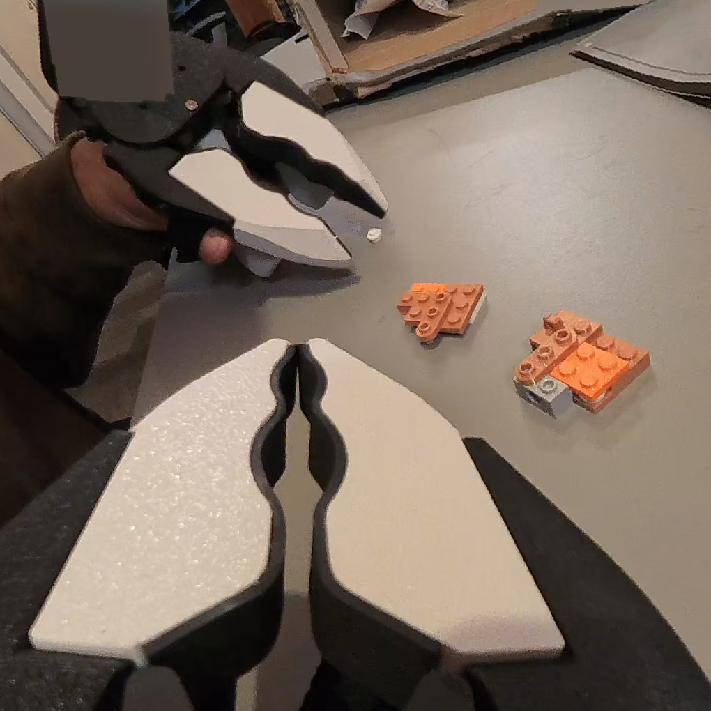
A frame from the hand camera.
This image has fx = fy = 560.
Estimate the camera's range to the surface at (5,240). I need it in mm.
358 millimeters.
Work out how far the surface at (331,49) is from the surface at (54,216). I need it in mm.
263 millimeters.
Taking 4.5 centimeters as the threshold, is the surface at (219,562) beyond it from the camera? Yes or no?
Yes.
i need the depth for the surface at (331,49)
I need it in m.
0.467 meters.
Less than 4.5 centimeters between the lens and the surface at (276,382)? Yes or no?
No.
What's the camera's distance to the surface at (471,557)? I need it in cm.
7.6 centimeters.
